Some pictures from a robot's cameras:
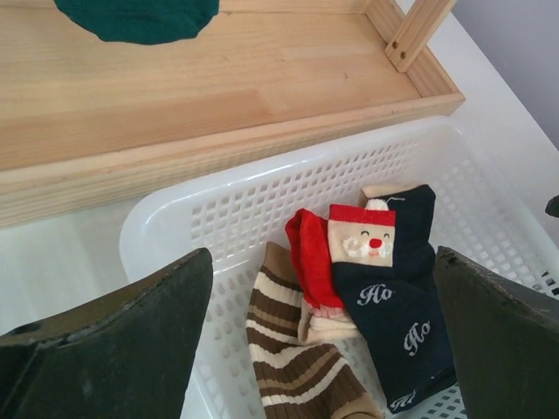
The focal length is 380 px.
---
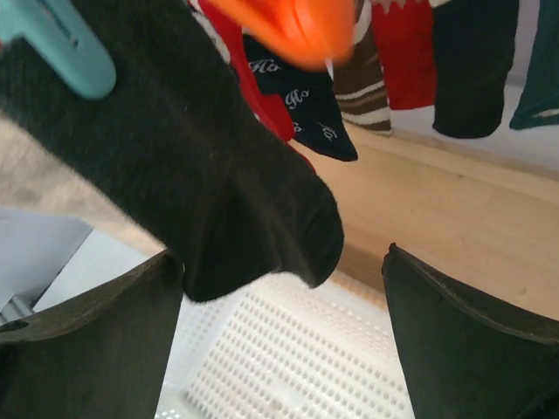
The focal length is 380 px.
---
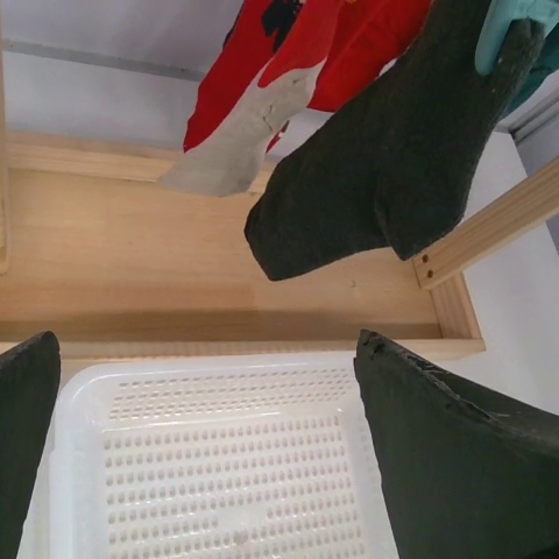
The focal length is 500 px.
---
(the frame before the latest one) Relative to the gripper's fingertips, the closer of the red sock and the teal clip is the teal clip.
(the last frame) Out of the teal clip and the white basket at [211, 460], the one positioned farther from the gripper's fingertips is the white basket.
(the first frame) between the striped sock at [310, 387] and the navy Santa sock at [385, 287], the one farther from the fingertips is the navy Santa sock.
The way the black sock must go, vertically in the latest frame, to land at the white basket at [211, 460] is down.
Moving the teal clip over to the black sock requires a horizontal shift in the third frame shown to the left.
